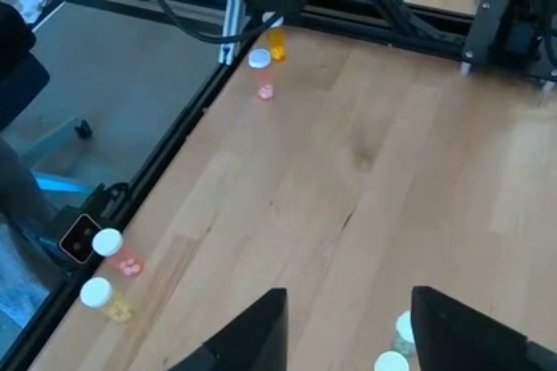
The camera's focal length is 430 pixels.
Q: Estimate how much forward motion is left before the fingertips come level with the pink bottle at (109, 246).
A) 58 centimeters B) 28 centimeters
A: B)
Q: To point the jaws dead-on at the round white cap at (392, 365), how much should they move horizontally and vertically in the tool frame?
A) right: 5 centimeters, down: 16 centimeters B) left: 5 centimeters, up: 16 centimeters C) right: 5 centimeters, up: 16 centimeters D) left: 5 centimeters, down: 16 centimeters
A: A)
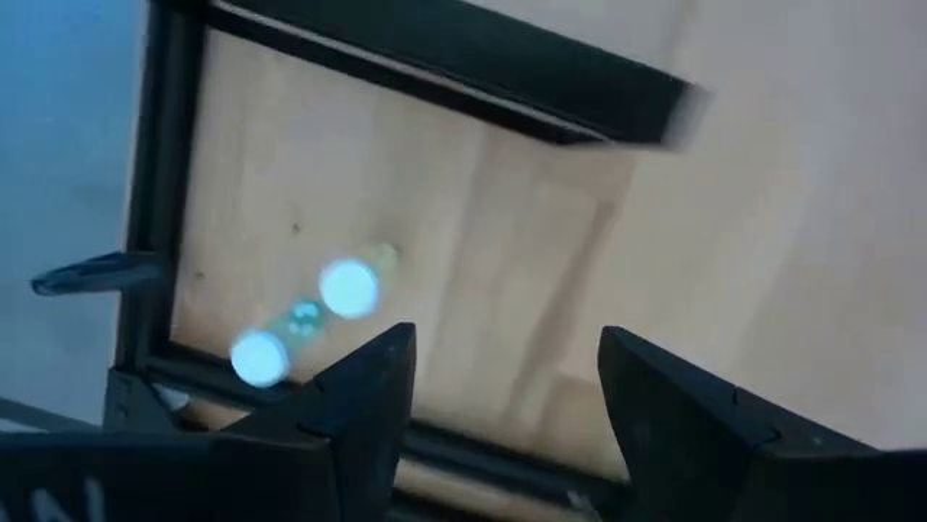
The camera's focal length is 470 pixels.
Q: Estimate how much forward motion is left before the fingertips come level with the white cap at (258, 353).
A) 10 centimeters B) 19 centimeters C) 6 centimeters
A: A)
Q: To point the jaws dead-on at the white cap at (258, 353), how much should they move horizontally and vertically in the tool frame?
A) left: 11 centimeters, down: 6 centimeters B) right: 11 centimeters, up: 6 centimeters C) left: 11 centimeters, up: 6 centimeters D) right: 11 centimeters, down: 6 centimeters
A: A)
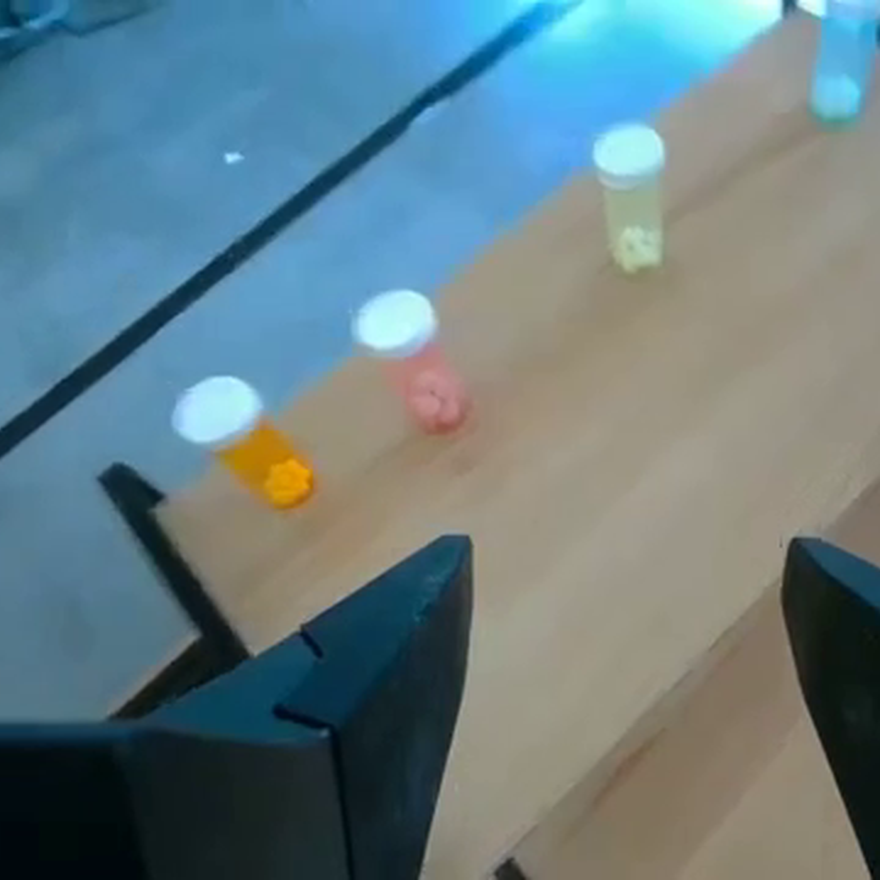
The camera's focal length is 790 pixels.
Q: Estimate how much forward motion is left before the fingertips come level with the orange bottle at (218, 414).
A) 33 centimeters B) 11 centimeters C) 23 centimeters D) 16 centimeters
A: D)
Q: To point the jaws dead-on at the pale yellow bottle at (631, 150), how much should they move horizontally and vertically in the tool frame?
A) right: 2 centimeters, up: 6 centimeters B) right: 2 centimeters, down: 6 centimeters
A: A)
